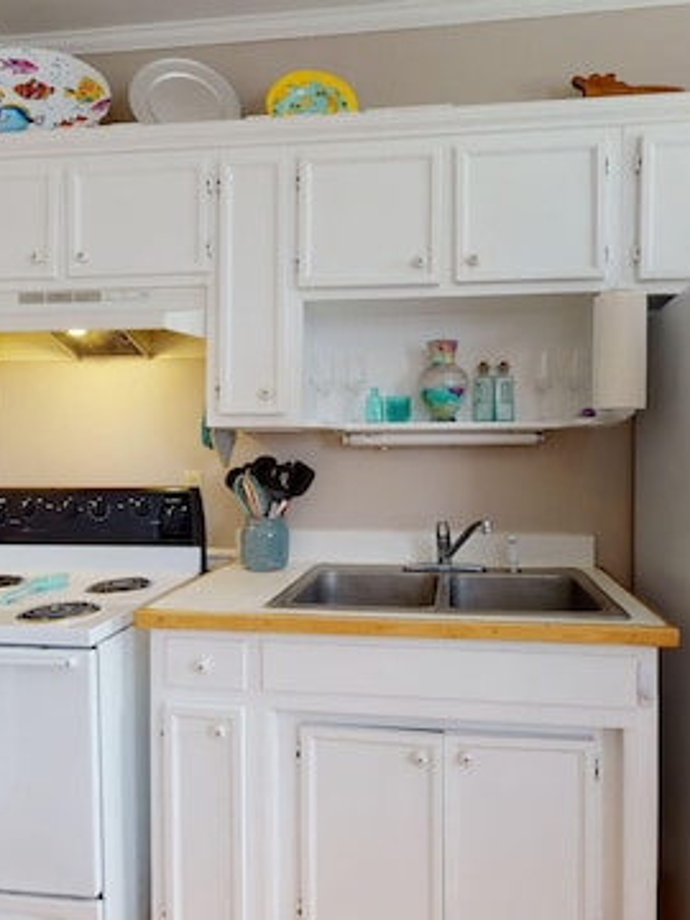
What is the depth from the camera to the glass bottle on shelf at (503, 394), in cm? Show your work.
Edge pixels: (504, 360), (504, 422)
Real size across the view ≈ 19.7 cm
Size in the image = 422 - 360 = 62 px
Focal length ≈ 660 px
Depth = focal length · real size / size in the image = 660 · 19.7 / 62 = 209.7 cm
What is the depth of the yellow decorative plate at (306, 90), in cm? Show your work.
Edge pixels: (264, 98), (355, 93)
Real size across the view ≈ 28.4 cm
Size in the image = √((355 - 264)² + (98 - 93)²) = 91 px
Depth = focal length · real size / size in the image = 660 · 28.4 / 91 = 206.0 cm
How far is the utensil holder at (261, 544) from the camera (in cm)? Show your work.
Edge pixels: (264, 516), (264, 572)
Real size across the view ≈ 17.6 cm
Size in the image = 572 - 516 = 56 px
Depth = focal length · real size / size in the image = 660 · 17.6 / 56 = 207.4 cm
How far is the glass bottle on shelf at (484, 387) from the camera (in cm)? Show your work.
Edge pixels: (482, 360), (482, 422)
Real size across the view ≈ 19.6 cm
Size in the image = 422 - 360 = 62 px
Depth = focal length · real size / size in the image = 660 · 19.6 / 62 = 208.6 cm
